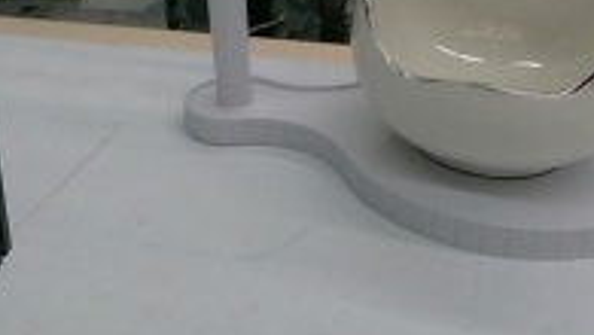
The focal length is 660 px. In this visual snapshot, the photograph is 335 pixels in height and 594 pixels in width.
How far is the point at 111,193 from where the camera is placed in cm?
32.4

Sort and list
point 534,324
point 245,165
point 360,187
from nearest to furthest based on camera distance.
point 534,324 → point 360,187 → point 245,165

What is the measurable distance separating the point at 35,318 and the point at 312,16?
5.248 feet

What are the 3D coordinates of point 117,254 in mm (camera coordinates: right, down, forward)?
(-78, 37, 287)

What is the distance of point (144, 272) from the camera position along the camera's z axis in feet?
0.908

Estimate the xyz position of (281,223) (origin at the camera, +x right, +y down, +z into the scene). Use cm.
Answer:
(-0.7, 2.5, 30.3)

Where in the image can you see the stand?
(318, 138)

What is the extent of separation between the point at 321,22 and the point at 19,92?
4.711 ft

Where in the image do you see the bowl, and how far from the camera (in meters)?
(513, 41), 0.321 meters

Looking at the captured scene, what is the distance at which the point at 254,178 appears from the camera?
334 millimetres

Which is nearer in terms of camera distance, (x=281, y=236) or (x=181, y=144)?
(x=281, y=236)

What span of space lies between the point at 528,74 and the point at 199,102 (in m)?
0.173

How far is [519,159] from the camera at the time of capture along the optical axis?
0.904 ft

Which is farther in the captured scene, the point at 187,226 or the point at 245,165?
the point at 245,165

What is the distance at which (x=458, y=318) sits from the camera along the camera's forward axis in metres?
0.255

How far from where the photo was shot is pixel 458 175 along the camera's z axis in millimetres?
307

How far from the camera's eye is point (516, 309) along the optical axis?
259 mm

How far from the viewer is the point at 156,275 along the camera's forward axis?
27.4cm

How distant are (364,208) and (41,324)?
146mm
